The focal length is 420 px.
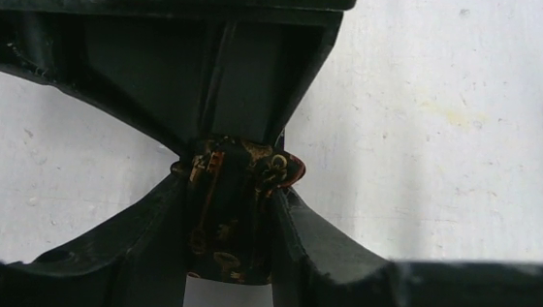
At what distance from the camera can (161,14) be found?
0.245 ft

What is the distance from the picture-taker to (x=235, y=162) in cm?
12.4

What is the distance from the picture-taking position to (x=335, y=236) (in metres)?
0.090

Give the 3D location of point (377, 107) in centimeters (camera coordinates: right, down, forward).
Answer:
(4.4, -1.9, 17.7)

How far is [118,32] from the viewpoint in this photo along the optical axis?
0.291 feet

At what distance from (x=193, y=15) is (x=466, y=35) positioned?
0.516 ft

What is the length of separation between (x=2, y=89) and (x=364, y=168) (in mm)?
144

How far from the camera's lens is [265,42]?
3.86 inches

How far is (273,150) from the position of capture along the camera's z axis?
0.128m

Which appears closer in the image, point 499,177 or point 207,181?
point 207,181

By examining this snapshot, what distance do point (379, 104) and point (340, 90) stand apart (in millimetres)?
17

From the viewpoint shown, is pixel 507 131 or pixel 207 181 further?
pixel 507 131

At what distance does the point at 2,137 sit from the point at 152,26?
0.098 m

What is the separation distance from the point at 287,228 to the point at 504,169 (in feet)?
0.417

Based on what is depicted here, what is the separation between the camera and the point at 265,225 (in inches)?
5.20

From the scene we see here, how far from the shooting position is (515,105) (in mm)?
188

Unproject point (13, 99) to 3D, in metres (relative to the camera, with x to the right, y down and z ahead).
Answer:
(-0.099, -0.021, 0.153)

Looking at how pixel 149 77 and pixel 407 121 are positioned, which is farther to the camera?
pixel 407 121

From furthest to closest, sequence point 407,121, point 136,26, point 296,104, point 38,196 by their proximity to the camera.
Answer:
point 407,121 → point 38,196 → point 296,104 → point 136,26

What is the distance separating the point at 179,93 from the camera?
0.350 ft

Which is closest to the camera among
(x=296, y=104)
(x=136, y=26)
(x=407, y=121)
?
(x=136, y=26)

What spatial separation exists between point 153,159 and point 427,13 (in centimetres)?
13.8

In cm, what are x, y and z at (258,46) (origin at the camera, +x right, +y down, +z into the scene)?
(-0.3, -2.6, 9.9)
